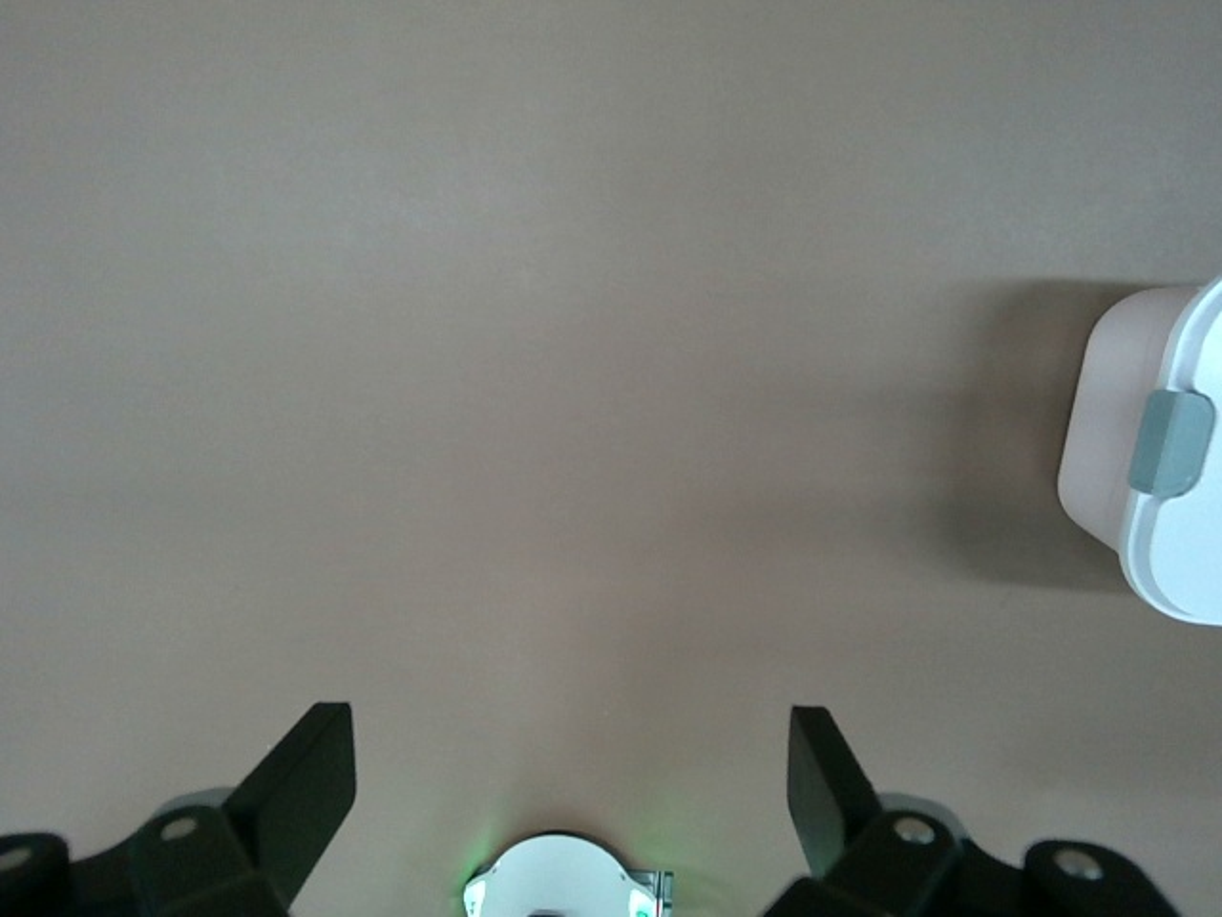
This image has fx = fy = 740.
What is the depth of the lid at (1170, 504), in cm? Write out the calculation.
Actual span ≈ 17.9 cm
Edge pixels: (1170, 339), (1170, 614)
Span in the image = 614 − 339 = 275 px
Depth = focal length × actual span / span in the image = 740 × 17.9 / 275 = 48.2 cm
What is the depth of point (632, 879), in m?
0.722
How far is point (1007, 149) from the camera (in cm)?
55.5
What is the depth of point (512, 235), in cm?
58.3
